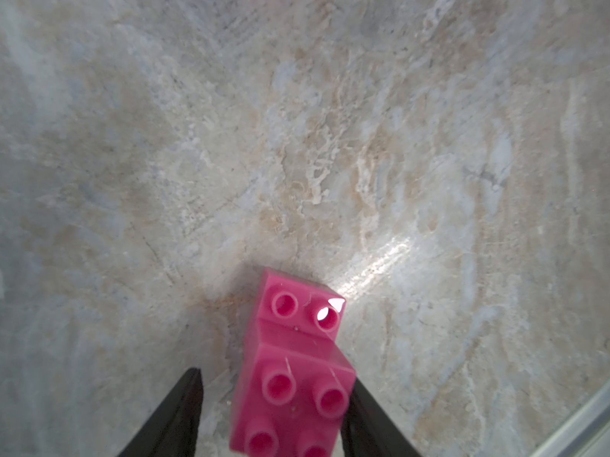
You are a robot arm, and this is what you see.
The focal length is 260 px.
[request] Before grasping the red lego, what lateral and vertical alignment move is needed?
[reply] Right: 0.8 centimetres, up: 2.0 centimetres
